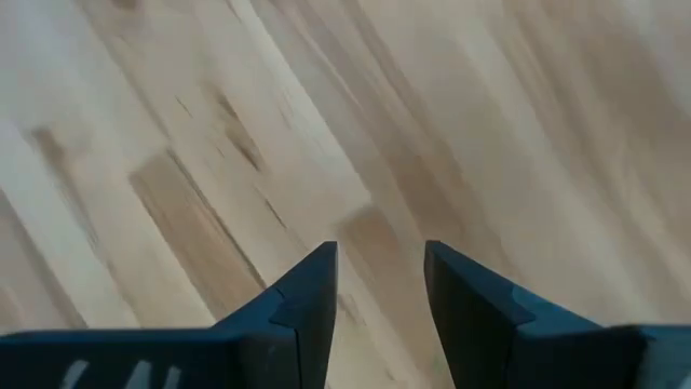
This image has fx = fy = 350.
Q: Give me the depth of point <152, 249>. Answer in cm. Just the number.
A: 25.3
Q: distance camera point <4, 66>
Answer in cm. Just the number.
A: 24.8
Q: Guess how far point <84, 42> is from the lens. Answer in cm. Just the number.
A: 24.0
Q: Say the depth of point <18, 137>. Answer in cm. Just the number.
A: 25.4
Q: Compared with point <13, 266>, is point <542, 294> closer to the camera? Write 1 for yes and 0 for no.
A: 1
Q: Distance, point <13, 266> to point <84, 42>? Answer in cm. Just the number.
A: 17.8
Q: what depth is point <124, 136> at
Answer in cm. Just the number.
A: 24.5
